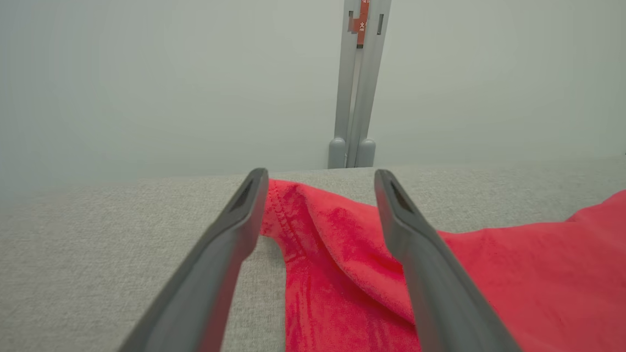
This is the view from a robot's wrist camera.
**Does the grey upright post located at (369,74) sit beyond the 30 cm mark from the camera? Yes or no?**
yes

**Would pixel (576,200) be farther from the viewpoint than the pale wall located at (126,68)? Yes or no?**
no

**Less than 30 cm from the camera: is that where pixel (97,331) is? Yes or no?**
yes

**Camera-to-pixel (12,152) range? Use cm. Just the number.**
53.5

